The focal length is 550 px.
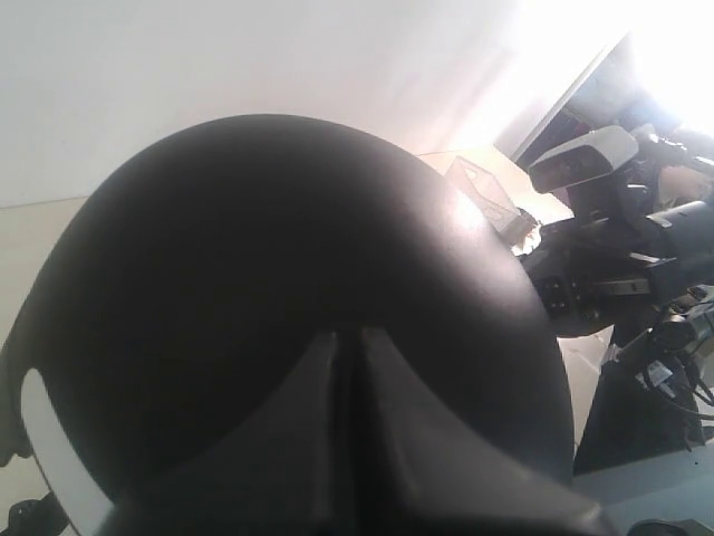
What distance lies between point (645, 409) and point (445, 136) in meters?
0.864

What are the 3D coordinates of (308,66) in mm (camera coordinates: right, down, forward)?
(-72, -273, 856)

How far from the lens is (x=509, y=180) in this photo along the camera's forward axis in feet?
6.086

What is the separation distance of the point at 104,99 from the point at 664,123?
4269 mm

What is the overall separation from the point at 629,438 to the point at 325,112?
0.987m

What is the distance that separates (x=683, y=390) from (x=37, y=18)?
129.2cm

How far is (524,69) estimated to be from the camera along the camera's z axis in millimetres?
1692

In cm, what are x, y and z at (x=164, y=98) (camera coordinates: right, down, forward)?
(-23.5, -17.8, 68.4)

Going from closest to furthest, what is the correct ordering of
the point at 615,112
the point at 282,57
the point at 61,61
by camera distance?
the point at 61,61
the point at 282,57
the point at 615,112

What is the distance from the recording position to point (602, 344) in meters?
1.224

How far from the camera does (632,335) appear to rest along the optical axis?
1.308m

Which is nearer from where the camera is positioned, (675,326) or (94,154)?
(94,154)

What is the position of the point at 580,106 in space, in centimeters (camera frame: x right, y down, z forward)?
(182.2, -109.4, 445.8)

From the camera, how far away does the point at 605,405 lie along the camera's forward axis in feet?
3.967

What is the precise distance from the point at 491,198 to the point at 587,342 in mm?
442

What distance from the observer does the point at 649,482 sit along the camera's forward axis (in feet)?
3.945

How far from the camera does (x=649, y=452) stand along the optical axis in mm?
1238

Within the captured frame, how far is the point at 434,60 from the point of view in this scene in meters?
1.175

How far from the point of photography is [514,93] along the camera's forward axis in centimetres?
179.8

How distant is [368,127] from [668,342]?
2.393ft

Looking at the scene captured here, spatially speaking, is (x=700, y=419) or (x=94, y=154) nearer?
(x=94, y=154)

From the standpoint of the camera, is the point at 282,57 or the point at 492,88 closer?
the point at 282,57

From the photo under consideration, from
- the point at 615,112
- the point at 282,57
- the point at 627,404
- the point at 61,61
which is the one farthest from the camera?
the point at 615,112
